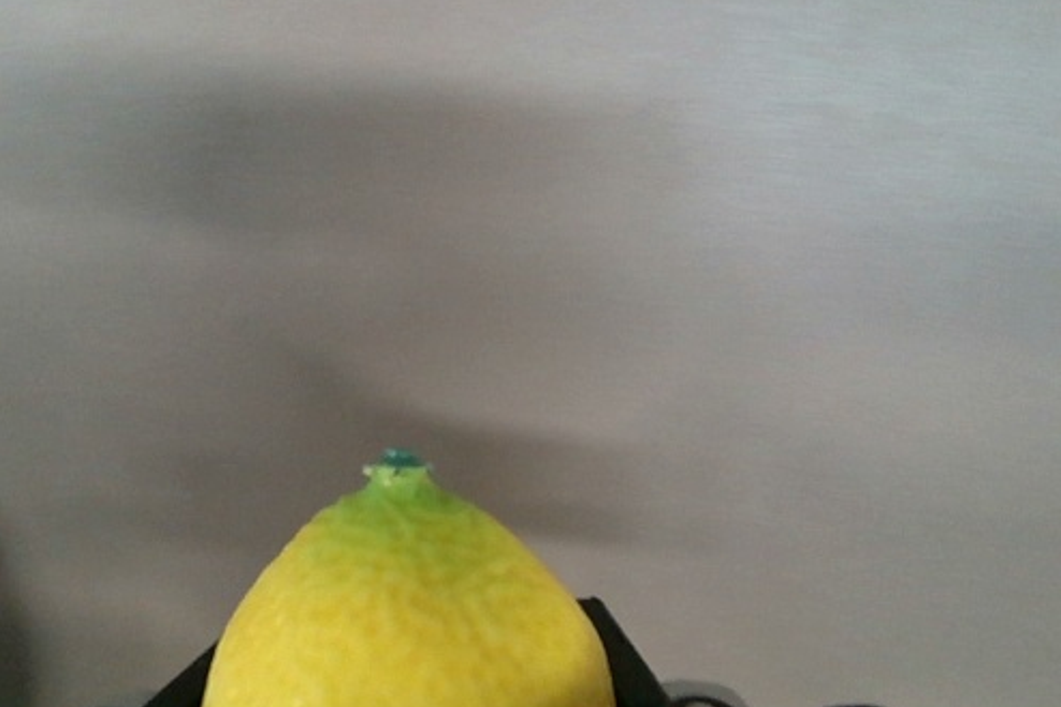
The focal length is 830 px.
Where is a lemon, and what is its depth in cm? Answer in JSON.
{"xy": [409, 682], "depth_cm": 9.8}
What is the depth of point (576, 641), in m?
0.113
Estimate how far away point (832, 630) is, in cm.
22.7
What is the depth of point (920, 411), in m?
0.210
